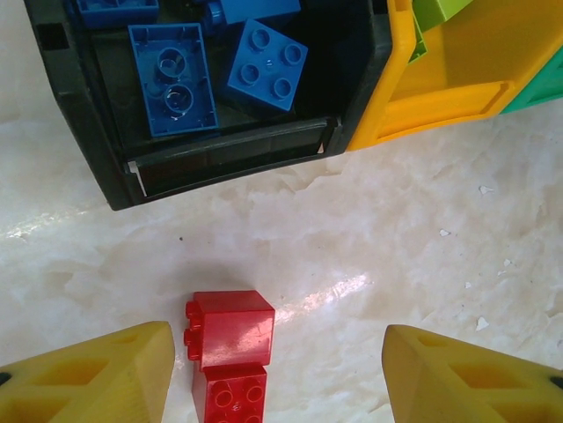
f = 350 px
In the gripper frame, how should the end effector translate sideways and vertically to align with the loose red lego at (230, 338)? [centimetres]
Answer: left 2.4, then down 6.3
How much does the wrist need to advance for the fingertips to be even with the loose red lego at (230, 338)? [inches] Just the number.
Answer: 2.4
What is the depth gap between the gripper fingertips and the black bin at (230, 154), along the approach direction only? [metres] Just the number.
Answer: 0.084
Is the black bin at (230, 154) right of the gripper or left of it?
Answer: left
